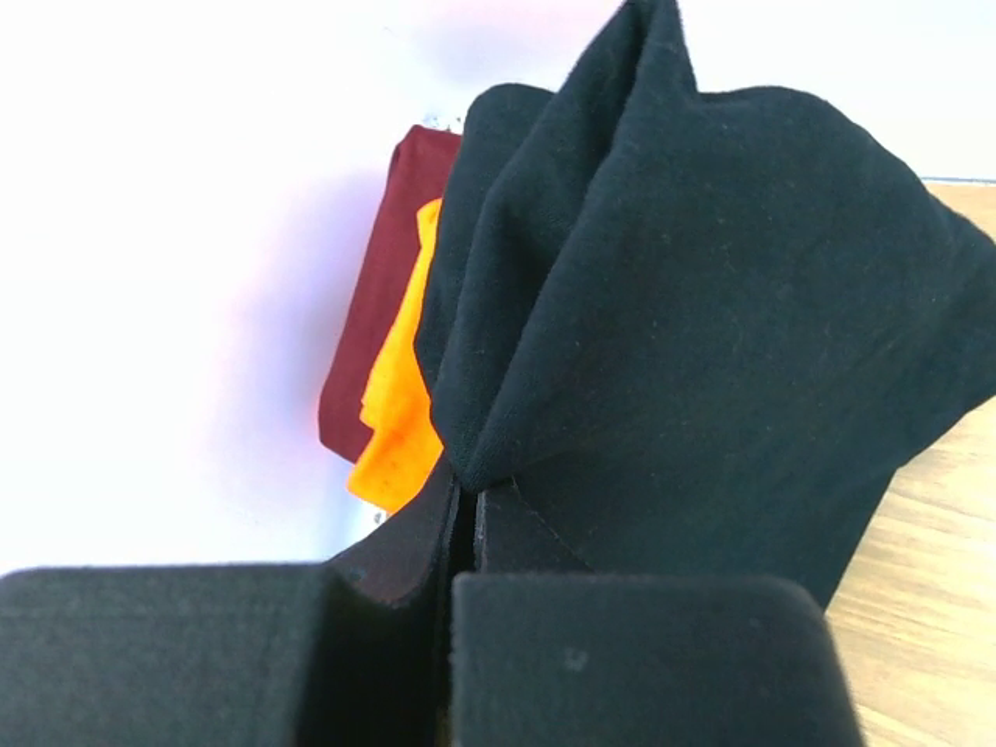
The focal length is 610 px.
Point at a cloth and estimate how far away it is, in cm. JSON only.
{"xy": [424, 156], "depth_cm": 35.1}
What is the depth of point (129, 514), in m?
0.328
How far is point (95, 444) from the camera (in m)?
0.305
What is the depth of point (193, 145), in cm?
31.4
